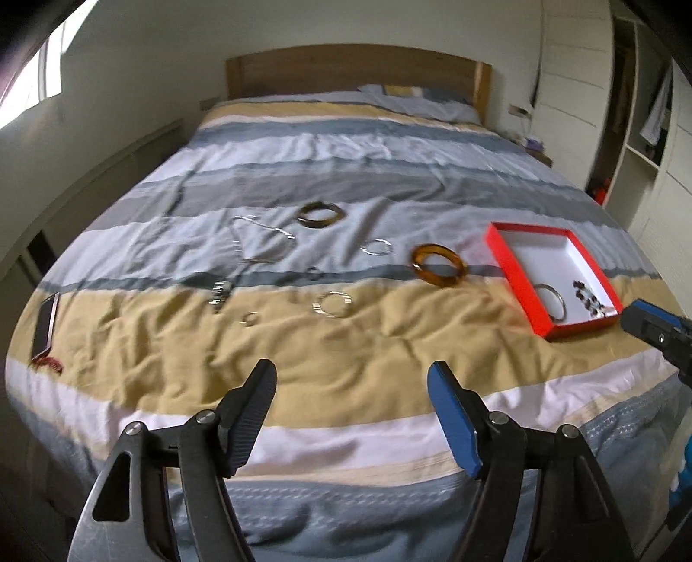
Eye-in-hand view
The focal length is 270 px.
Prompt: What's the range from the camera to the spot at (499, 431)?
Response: approximately 63 millimetres

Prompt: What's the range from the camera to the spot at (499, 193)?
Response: approximately 538 millimetres

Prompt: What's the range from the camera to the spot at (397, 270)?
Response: approximately 341 millimetres

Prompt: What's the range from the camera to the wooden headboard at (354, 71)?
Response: approximately 1301 millimetres

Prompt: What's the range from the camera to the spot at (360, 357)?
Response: approximately 249 millimetres

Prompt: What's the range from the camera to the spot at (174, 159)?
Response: approximately 737 millimetres

